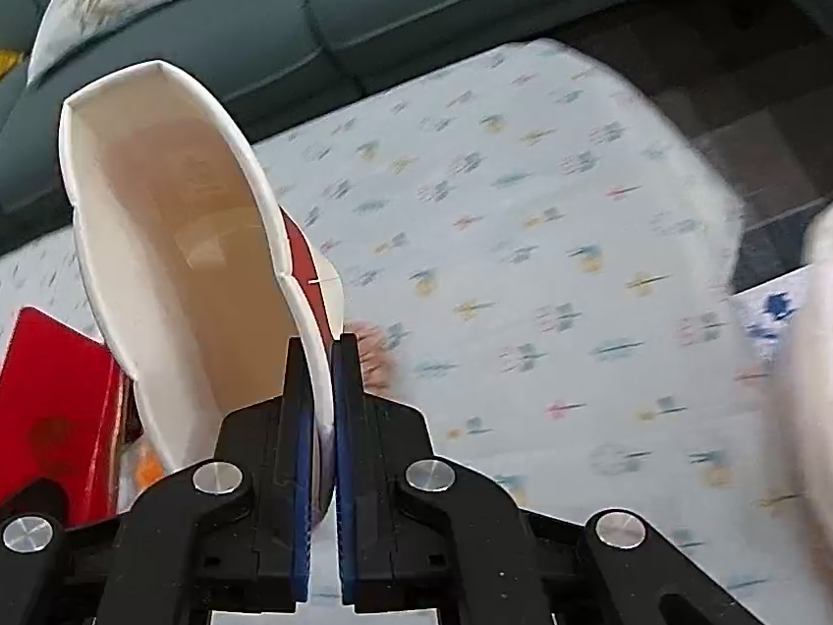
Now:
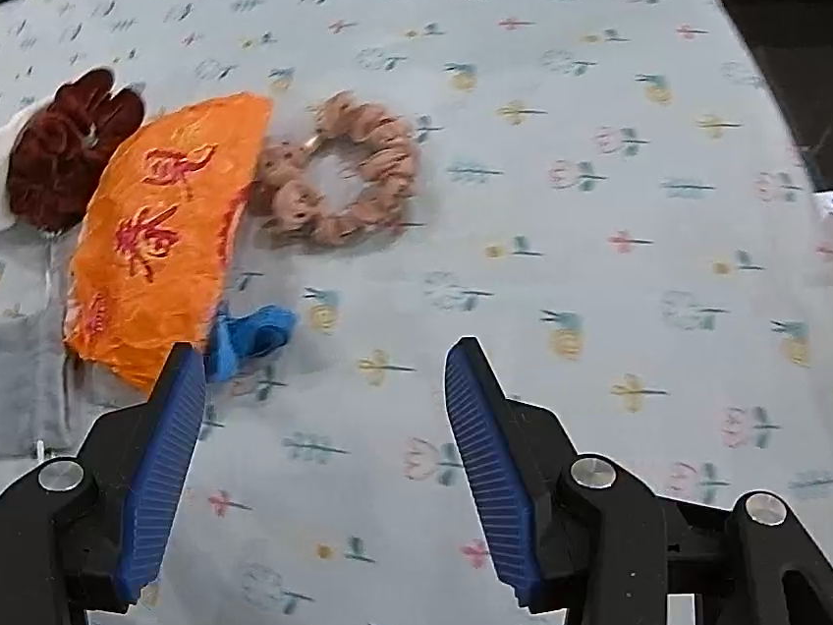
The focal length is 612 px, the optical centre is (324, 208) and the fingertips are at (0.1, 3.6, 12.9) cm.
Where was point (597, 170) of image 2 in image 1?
[538, 349]
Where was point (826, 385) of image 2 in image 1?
[747, 501]
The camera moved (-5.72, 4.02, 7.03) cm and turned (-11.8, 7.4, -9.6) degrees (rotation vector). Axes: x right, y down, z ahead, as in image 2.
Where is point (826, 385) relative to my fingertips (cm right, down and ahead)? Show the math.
Match in image 1: (747, 501)
Lens distortion: too large to triangulate
Estimated depth ≈ 16.8 cm
Right of the camera ≈ 19.3 cm
Down from the camera ≈ 6.8 cm
Offset = (right, down, depth) - fingertips = (19.3, 6.8, 16.8) - (0.1, 3.6, 12.9) = (19.2, 3.2, 3.9) cm
Between the fingers? no
